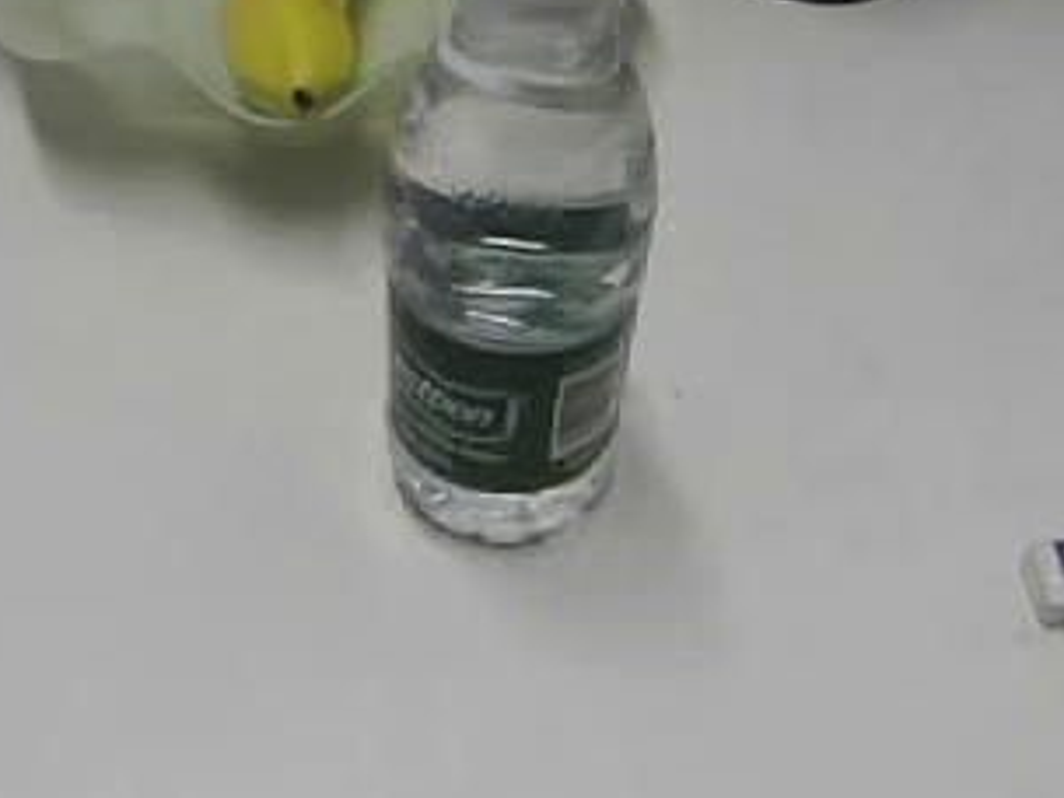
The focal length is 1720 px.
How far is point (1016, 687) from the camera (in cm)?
42.0
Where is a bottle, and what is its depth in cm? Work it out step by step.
Position in the image: (519, 204)
Edges: (390, 197), (652, 197)
Apparent size = 652 - 390 = 262 px
Real size ~ 5.4 cm
Distance = focal length * real size / apparent size = 1720 * 5.4 / 262 = 35.5 cm
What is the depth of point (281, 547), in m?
0.427
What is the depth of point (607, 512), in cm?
44.1
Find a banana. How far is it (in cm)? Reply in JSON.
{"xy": [295, 54], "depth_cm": 44.6}
